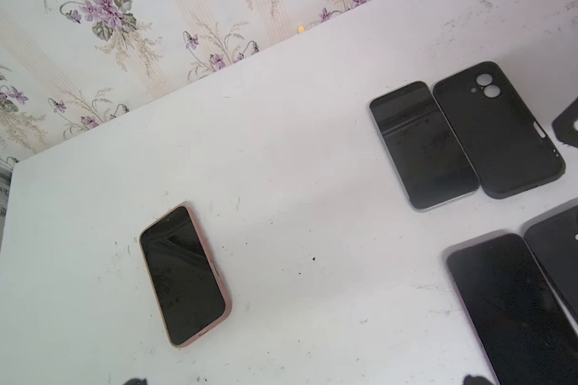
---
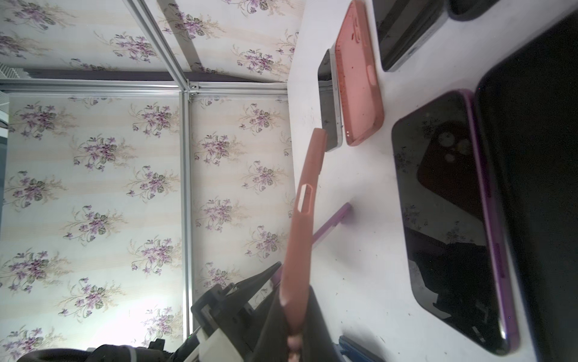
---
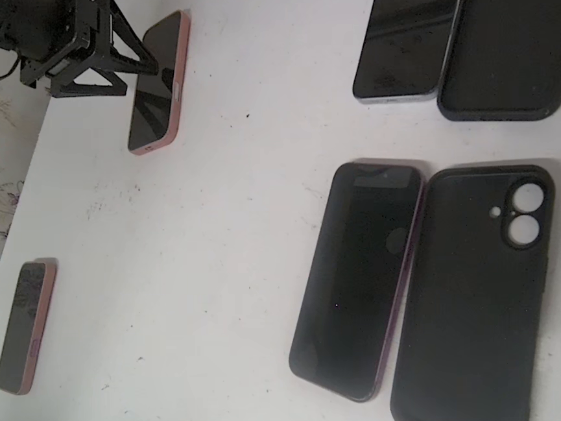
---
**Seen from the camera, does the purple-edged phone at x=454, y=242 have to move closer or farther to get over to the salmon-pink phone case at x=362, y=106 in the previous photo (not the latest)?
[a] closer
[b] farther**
b

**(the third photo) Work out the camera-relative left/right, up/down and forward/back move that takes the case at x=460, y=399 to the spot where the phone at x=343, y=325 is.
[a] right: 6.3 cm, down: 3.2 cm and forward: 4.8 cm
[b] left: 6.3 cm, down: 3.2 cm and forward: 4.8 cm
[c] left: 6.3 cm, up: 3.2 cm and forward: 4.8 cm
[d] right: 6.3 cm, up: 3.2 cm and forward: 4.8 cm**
c

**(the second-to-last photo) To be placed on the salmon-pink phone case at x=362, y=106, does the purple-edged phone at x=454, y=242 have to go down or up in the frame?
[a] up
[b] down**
a

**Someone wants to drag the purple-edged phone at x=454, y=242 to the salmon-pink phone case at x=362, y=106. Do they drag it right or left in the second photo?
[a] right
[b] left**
b

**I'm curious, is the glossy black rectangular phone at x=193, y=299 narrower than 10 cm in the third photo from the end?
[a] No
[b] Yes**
b

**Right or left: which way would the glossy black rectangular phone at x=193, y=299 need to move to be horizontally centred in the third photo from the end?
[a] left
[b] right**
b

